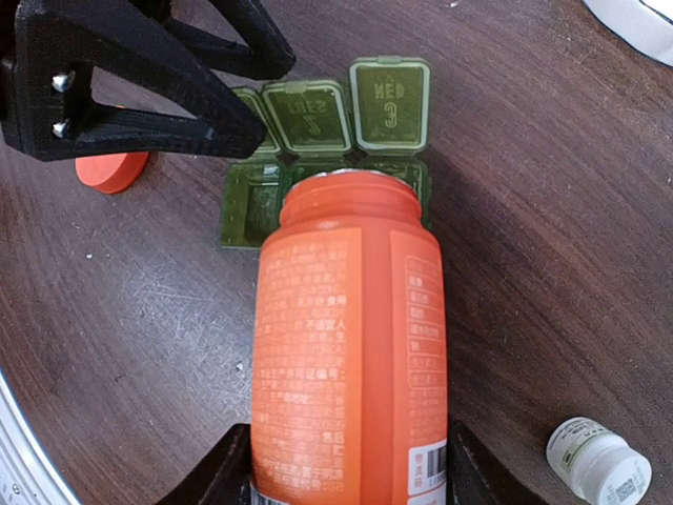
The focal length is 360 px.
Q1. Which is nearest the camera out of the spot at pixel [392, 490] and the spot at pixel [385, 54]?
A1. The spot at pixel [392, 490].

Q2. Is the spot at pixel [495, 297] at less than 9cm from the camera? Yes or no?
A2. No.

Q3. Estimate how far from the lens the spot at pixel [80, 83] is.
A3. Approx. 7cm.

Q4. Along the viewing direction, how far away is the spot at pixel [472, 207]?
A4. Approx. 15cm.

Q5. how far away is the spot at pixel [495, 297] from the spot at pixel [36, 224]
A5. Approx. 30cm.

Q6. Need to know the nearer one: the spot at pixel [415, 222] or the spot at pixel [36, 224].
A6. The spot at pixel [415, 222].

